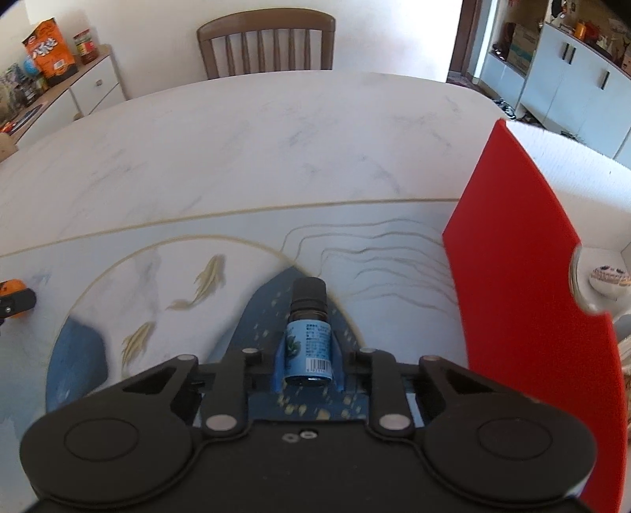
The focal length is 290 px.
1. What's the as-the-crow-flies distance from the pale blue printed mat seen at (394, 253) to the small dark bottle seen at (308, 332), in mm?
~105 mm
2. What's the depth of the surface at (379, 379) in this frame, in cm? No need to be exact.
~8 cm
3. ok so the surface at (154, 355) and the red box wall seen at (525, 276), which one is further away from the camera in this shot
the surface at (154, 355)
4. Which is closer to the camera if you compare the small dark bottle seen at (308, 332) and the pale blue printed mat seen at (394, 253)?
the small dark bottle
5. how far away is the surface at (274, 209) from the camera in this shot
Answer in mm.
~229 mm
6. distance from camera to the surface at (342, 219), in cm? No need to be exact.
~22 cm
